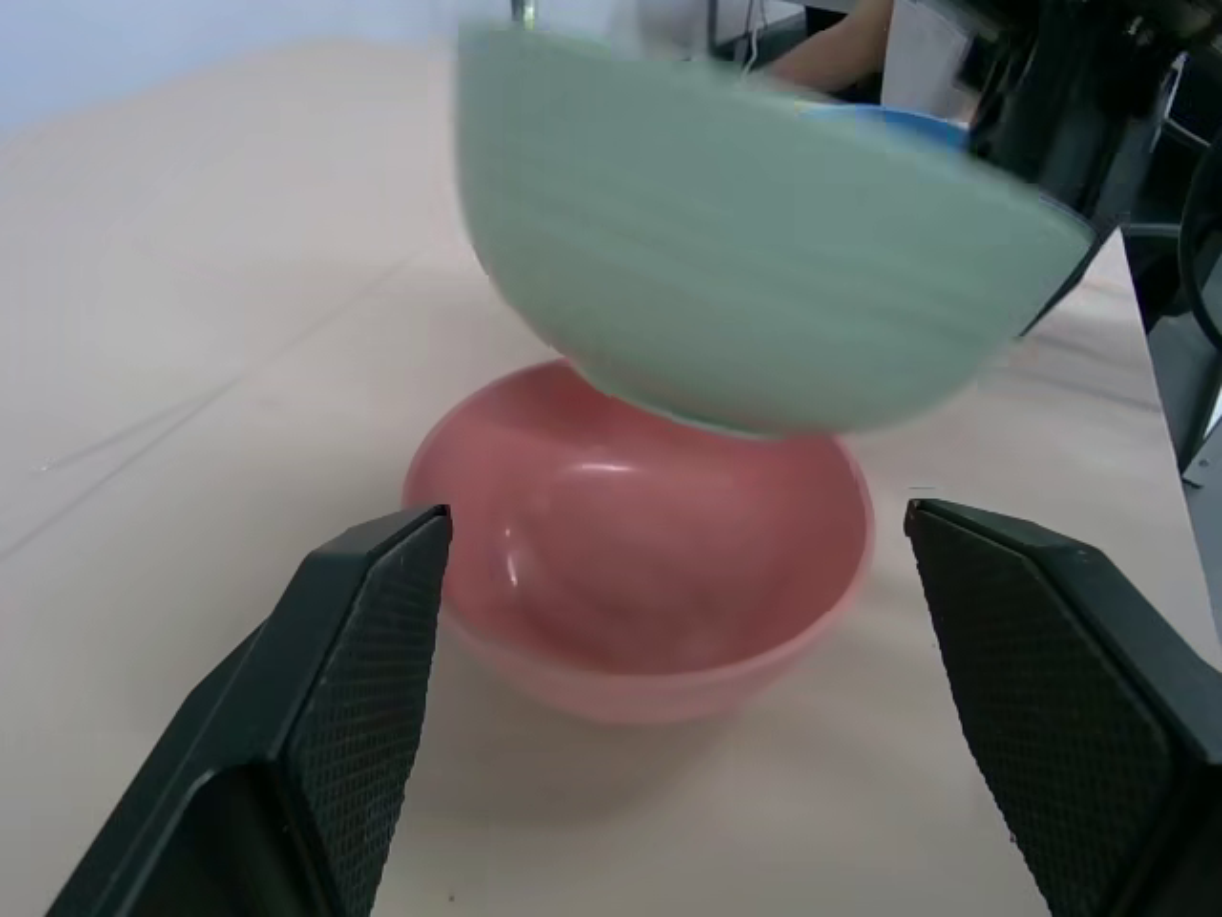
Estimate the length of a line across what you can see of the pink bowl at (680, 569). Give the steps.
Actual size ≈ 12.4 cm
Opposite edges: (403, 491), (839, 614)
Size in pixels = √((839 - 403)² + (614 - 491)²) = 453 px
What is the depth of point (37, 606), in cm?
24.4
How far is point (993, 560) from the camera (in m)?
0.08
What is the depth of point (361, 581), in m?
0.07
